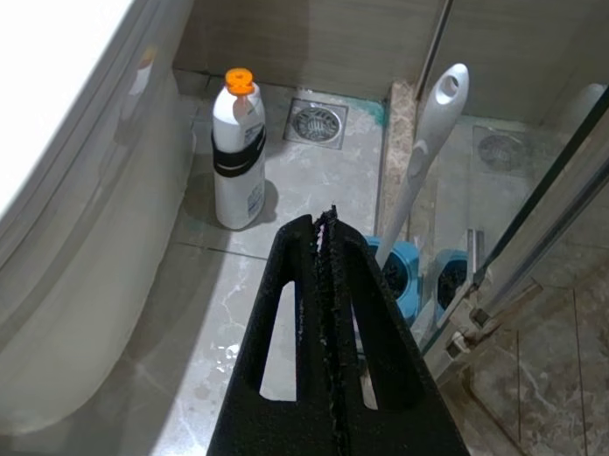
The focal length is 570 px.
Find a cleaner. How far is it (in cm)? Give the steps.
Pixel: (238, 153)
Edges: (212, 149), (264, 149)
Span in the image = 264 - 212 = 52 px
Actual span: about 6.8 cm
Distance = focal length * actual span / span in the image = 570 * 6.8 / 52 = 74.5 cm
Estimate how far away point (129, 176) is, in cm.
66.5
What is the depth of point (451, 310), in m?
0.48
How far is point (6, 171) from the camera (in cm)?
35.8
